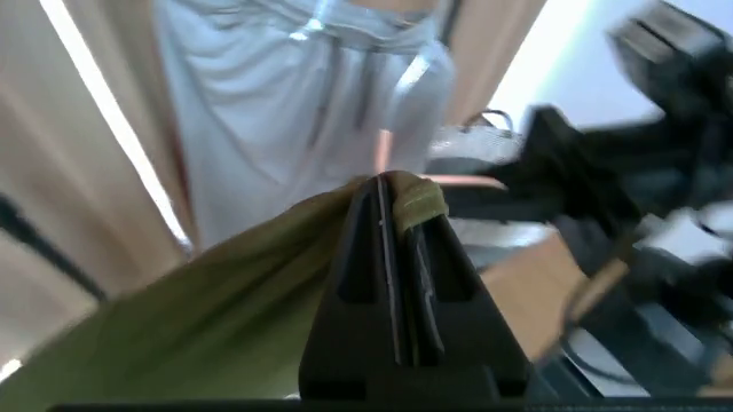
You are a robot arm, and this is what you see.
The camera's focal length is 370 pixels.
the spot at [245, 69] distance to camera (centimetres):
56
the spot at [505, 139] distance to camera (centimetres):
118
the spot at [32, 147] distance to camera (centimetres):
63
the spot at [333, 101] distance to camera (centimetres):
58
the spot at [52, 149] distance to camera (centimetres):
64
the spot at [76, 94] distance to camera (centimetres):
55
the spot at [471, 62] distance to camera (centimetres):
131
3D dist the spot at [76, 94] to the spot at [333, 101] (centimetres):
38
